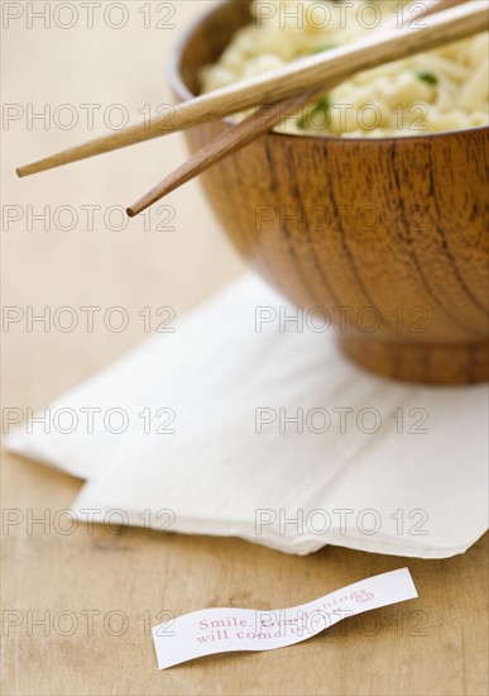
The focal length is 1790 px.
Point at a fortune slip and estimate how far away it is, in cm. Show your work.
Position in the image: (273, 621)
Endpoints: (154, 647), (415, 589)
Size in the image = sqrt((415 - 154)^2 + (647 - 589)^2) = 267 px
Physical size: about 6.3 cm
Depth = focal length * physical size / size in the image = 1790 * 6.3 / 267 = 42.2 cm
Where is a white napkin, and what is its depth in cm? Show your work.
Position in the image: (269, 461)
Endpoints: (19, 427), (485, 472)
Size in the image = sqrt((485 - 19)^2 + (472 - 427)^2) = 468 px
Physical size: about 12.4 cm
Depth = focal length * physical size / size in the image = 1790 * 12.4 / 468 = 47.4 cm
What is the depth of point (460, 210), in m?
0.427
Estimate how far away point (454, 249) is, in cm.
43.4
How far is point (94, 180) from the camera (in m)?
0.621
